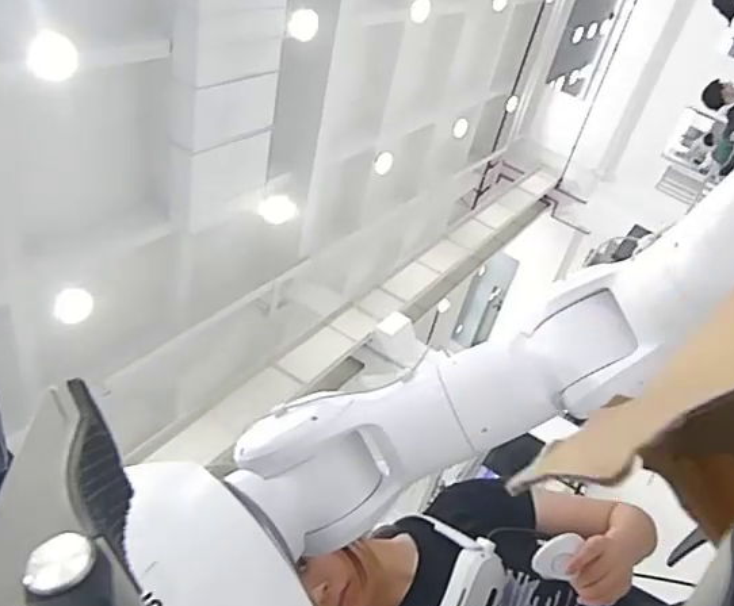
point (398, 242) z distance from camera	6.85 m
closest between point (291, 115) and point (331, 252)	point (291, 115)
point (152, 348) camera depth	5.12 m
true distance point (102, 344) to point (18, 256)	0.87 m
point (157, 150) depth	4.65 m
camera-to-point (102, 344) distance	4.87 m
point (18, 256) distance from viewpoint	4.28 m
